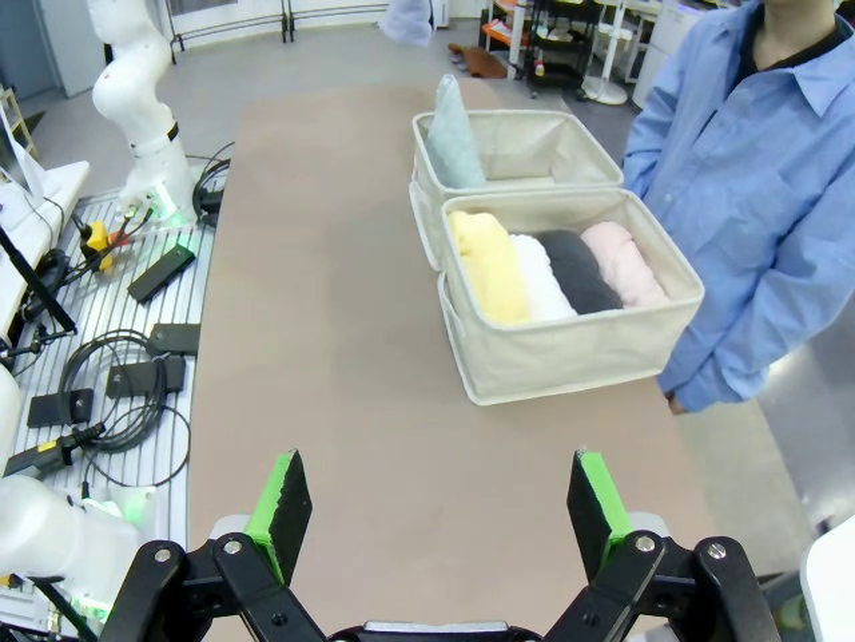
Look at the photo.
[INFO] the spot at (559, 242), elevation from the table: 7.5 cm
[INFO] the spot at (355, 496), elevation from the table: 0.0 cm
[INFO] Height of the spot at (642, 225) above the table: 12.0 cm
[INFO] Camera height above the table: 51.3 cm
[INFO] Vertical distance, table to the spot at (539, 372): 5.9 cm
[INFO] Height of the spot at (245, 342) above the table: 0.0 cm
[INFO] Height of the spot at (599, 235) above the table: 8.2 cm
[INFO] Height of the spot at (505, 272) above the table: 10.5 cm
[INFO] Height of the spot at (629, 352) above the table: 6.9 cm
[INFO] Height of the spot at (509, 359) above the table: 9.1 cm
